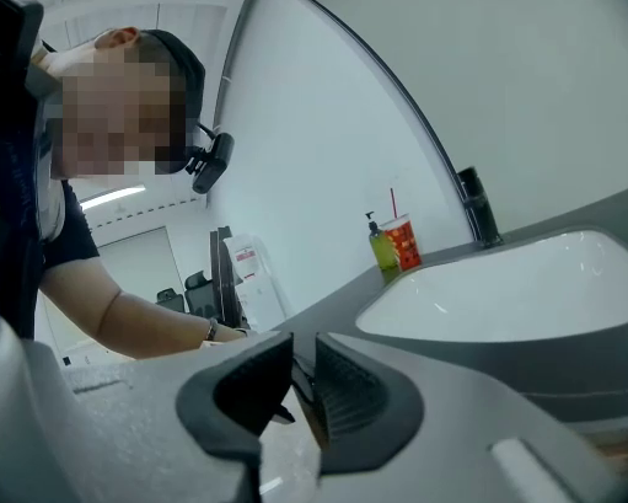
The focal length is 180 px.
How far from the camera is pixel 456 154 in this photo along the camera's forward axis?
1.682ft

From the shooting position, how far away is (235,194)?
1980 millimetres

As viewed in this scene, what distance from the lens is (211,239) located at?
2.64m

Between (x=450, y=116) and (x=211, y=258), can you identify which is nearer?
(x=450, y=116)

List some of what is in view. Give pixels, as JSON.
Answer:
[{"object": "sink", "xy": [522, 285]}]

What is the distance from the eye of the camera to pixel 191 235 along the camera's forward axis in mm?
3527

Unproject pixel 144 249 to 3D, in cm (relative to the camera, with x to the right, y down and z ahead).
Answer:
(-359.4, -0.9, 303.1)

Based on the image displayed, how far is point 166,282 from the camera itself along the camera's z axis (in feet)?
10.48

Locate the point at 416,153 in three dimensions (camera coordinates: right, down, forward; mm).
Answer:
(326, -305, 501)

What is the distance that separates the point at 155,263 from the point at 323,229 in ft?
13.23

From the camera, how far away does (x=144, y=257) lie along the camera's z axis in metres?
3.01

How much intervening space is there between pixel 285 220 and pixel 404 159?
0.88 m

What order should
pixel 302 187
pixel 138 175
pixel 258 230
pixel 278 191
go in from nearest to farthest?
pixel 302 187, pixel 278 191, pixel 258 230, pixel 138 175

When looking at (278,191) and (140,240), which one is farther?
(140,240)

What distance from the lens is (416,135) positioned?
19.23 inches

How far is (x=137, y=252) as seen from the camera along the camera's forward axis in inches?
115.60

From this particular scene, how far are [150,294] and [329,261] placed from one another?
4.06 meters

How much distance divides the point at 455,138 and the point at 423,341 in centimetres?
68.1
